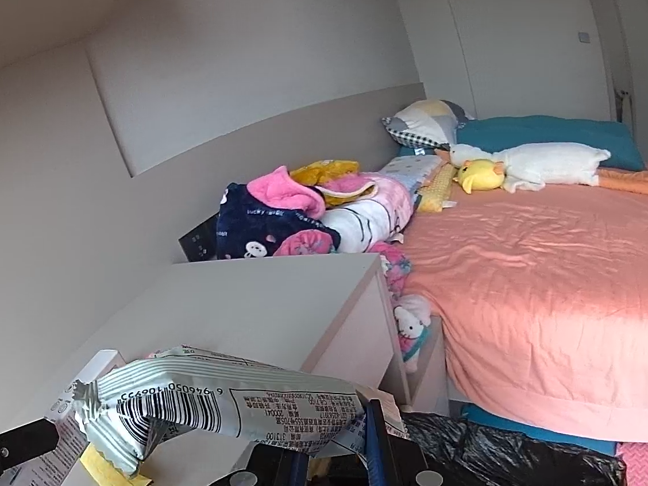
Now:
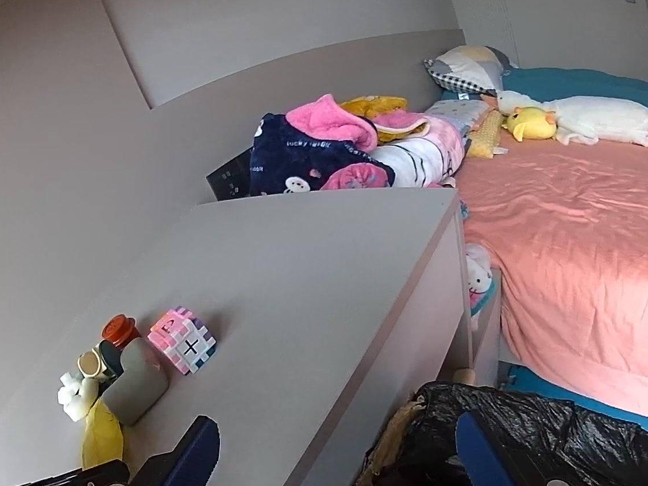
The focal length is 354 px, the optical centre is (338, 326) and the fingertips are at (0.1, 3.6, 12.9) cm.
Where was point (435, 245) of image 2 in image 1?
[353, 303]
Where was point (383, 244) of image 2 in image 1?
[312, 304]
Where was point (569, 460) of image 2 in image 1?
[468, 467]
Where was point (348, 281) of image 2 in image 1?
[282, 334]
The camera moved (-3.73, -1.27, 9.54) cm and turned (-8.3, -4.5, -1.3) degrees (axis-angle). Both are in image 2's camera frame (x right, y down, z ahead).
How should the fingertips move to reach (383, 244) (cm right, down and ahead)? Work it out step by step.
Match in image 1: (312, 304)
Lens distortion: small
Without the rotation = (312, 304) rotated by (8.3, 4.5, 1.3) degrees = (341, 252)
Shift in x = 341 - 383 = -42 px
Pixels from centre = 341 - 338 = 3 px
Depth = (focal length * move right - pixels from centre * move ahead) / shift = (354 * (-3.73) - 3 * 9.54) / (-42) = (-1320.42 - 28.62) / (-42) = -1349.04 / (-42) = 32.1 cm
Right of the camera: about 4.2 cm
Down from the camera: about -7.6 cm
Offset = (right, down, depth) - fingertips = (4.2, -7.6, 32.1) - (0.1, 3.6, 12.9) = (4.1, -11.2, 19.2) cm
Between the fingers? no
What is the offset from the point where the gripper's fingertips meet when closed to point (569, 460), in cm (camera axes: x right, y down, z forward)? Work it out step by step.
Match in image 1: (468, 467)
Lens distortion: too large to triangulate
Depth: about 23.2 cm
Right of the camera: about 19.2 cm
Down from the camera: about 11.2 cm
Offset = (right, down, depth) - fingertips = (19.2, 11.2, 23.2) - (0.1, 3.6, 12.9) = (19.1, 7.6, 10.3) cm
Between the fingers? no
